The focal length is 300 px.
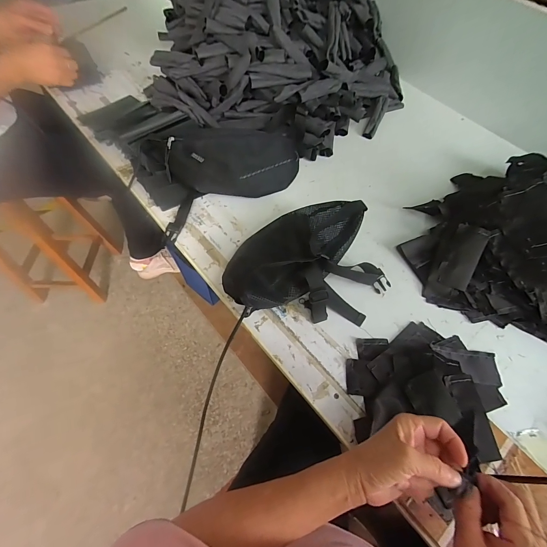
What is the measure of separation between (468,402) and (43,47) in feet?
3.496

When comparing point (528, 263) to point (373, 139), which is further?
point (373, 139)

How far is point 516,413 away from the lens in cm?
43.1

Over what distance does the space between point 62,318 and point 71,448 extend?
523 millimetres

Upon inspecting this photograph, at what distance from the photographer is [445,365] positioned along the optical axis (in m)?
0.440

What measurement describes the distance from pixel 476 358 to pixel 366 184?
42.0 centimetres

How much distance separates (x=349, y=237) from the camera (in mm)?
521

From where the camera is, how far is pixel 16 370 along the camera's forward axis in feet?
4.041

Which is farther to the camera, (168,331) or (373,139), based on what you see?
(168,331)

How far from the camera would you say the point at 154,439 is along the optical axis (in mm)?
1057

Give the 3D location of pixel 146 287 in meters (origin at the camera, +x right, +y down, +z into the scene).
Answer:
(-0.565, 0.067, 1.385)

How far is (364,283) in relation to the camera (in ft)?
1.761

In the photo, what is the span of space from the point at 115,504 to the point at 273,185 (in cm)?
113.7

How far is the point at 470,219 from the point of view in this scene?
53.1cm

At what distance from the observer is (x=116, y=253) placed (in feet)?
4.773

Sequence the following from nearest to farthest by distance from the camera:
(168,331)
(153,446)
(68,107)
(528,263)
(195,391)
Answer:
(528,263) < (68,107) < (153,446) < (195,391) < (168,331)

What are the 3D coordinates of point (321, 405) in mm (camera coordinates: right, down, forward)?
(73, 199, 439)

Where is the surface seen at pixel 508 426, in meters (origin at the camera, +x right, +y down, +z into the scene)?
(0.359, 0.233, 0.428)

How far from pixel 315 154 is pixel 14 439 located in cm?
139.6

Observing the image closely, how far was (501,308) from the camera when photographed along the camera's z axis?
0.484 metres

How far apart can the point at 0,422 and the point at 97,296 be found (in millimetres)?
536

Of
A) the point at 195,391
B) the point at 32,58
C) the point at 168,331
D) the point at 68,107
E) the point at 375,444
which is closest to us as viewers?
the point at 375,444
